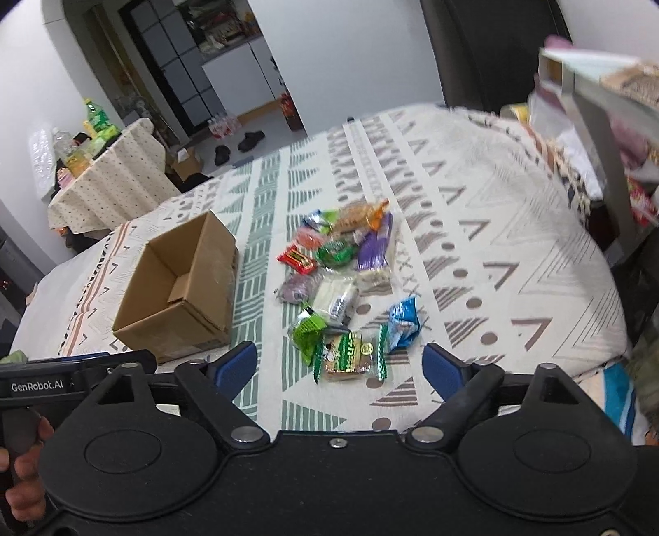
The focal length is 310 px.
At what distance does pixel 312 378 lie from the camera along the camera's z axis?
327 mm

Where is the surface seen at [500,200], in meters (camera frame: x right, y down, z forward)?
(0.231, -0.101, 0.384)

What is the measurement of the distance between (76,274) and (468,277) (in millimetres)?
1212

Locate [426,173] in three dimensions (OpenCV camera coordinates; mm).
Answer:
(152, -168, 492)

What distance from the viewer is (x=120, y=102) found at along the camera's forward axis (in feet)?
7.304

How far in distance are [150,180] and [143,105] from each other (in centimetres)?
240.6

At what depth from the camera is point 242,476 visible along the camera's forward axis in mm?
44

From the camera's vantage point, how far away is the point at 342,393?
30.2cm

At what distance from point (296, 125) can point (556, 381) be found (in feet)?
7.205

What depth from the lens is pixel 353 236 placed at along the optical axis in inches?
16.41

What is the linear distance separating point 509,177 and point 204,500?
1.566 feet

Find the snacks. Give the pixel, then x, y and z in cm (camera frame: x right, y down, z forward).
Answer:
(342, 285), at (0.6, 1.5, 36.4)

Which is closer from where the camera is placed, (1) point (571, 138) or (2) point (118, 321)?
(2) point (118, 321)

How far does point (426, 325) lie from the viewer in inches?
12.67

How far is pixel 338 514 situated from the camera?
0.121ft

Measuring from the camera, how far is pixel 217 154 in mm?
2052

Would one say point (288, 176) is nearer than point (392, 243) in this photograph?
No

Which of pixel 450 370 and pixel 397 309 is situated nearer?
pixel 450 370
